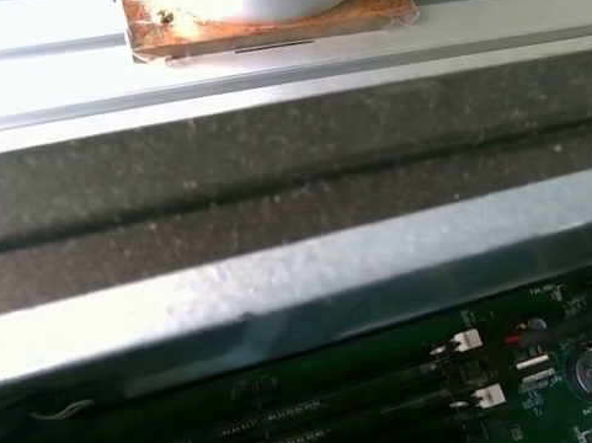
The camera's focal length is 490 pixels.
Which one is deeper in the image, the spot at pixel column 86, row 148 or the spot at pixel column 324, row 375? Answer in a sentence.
The spot at pixel column 324, row 375 is the more distant one.

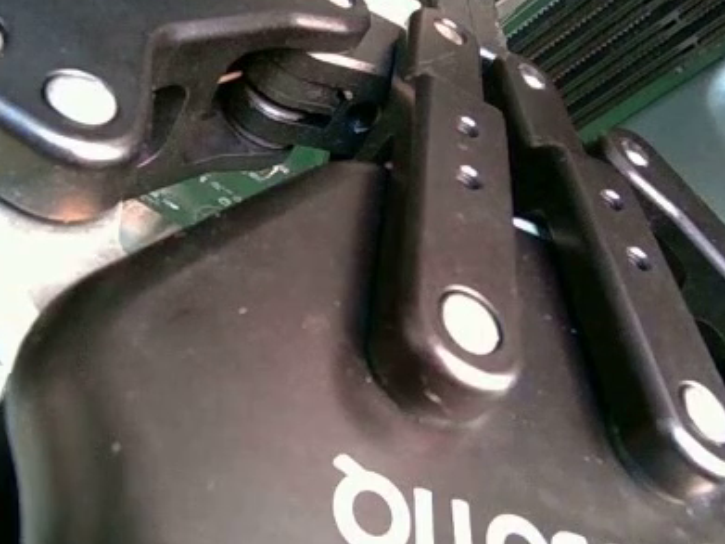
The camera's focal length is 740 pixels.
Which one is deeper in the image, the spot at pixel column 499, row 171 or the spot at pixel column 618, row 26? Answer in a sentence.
The spot at pixel column 618, row 26 is the more distant one.

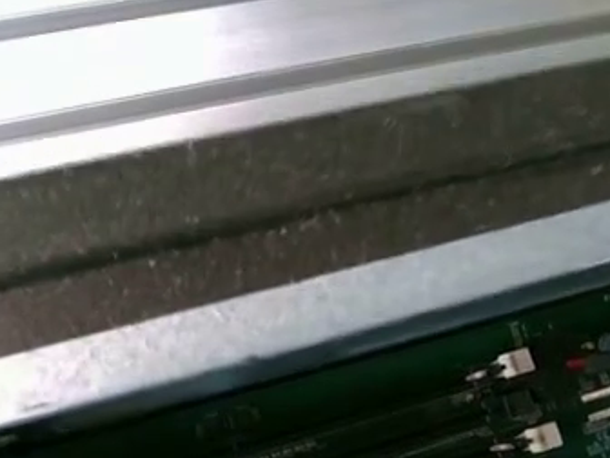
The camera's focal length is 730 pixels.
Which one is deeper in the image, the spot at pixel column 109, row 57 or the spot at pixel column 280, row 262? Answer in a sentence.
The spot at pixel column 109, row 57 is the more distant one.

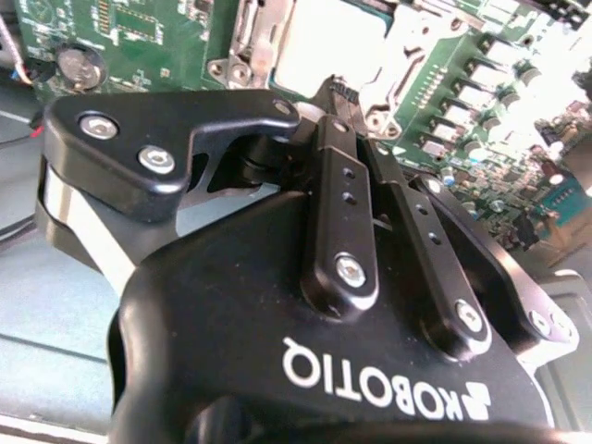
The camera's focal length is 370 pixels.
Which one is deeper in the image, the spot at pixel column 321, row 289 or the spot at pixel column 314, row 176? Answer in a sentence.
The spot at pixel column 314, row 176 is the more distant one.

